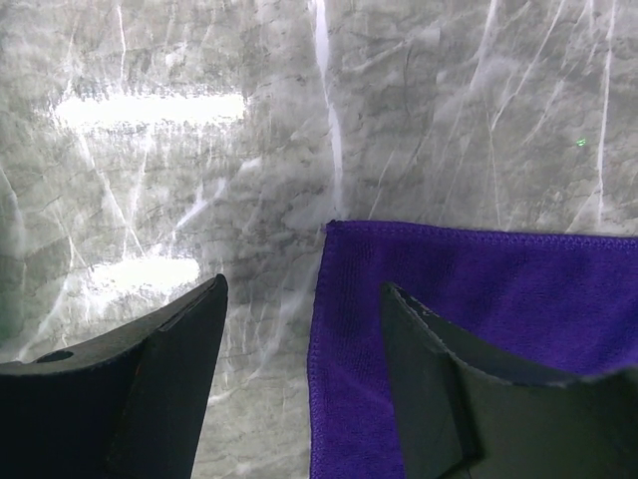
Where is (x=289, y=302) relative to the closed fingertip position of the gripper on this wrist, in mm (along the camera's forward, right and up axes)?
(18, -6, -8)

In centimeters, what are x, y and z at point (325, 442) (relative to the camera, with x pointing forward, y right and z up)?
(18.8, 0.4, -9.7)

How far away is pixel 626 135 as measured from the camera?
0.513 feet

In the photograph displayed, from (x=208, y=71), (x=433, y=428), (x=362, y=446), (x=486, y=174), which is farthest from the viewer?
(x=362, y=446)

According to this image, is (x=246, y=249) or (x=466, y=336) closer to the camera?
(x=466, y=336)

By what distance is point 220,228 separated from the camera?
15.5cm

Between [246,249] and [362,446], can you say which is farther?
[362,446]

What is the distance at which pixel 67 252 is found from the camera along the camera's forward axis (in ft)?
0.501

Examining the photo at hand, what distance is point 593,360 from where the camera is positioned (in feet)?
0.610

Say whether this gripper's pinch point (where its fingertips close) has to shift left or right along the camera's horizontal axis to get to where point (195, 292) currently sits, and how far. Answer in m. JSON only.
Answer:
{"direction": "left", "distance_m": 0.034}

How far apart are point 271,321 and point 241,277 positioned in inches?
0.95

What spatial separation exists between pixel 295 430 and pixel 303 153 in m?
0.133

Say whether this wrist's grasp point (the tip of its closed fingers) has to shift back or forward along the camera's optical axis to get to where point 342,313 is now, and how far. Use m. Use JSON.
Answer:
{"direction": "forward", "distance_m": 0.021}

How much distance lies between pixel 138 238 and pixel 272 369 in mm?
82

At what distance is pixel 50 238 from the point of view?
0.493ft

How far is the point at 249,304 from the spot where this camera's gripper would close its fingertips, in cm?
3.0

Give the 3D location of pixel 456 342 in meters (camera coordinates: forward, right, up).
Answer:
(0.087, 0.031, -0.023)

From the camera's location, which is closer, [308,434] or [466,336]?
[466,336]

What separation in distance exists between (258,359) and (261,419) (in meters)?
0.034

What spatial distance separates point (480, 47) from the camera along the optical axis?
0.141 m

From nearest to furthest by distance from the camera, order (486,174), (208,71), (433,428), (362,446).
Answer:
1. (433,428)
2. (208,71)
3. (486,174)
4. (362,446)

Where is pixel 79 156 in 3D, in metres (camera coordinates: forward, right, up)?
(0.142, -0.087, 0.031)

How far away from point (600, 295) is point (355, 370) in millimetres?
117

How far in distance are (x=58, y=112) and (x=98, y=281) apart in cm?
6.6

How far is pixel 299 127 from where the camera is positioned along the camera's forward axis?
145 mm

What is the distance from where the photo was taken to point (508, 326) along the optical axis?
0.576 ft

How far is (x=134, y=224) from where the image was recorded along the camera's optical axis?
15.1 cm
